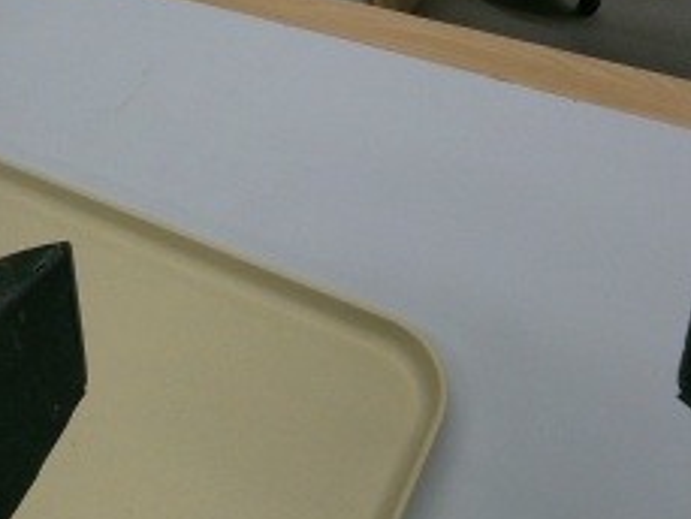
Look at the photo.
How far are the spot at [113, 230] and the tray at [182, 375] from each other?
0.088 m
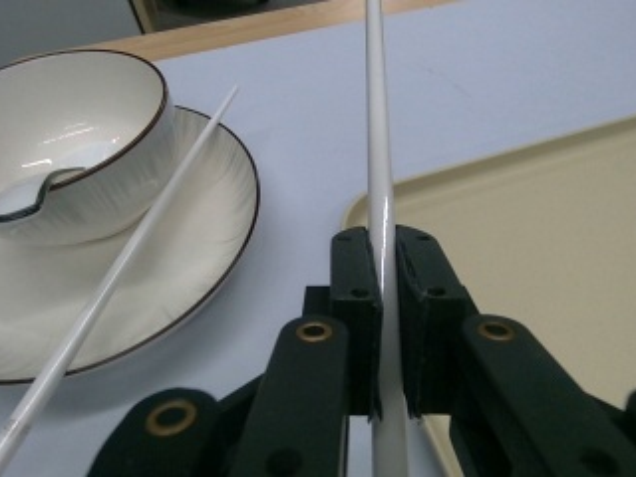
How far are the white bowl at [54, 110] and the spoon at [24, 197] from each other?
0.120 m
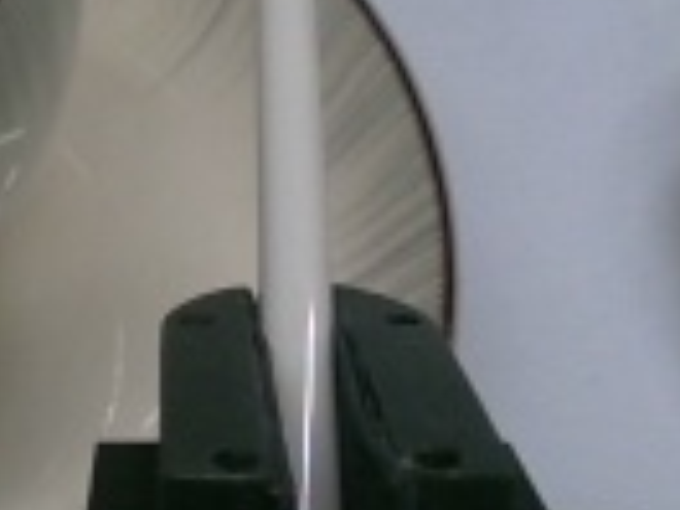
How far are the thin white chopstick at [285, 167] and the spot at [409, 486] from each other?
0.048 m
